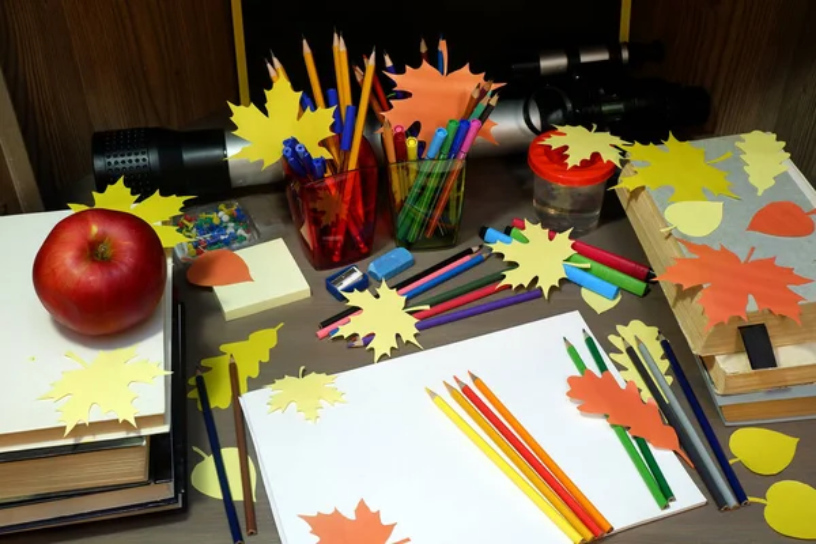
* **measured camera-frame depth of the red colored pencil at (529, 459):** 94.2 cm
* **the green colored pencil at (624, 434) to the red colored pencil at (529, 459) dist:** 8.1 cm
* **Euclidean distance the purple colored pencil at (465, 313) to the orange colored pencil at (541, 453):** 16.6 cm
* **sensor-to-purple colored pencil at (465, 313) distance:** 107.4 cm
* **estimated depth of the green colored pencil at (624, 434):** 96.8 cm
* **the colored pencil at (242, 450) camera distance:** 96.0 cm
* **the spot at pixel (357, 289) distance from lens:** 109.8 cm
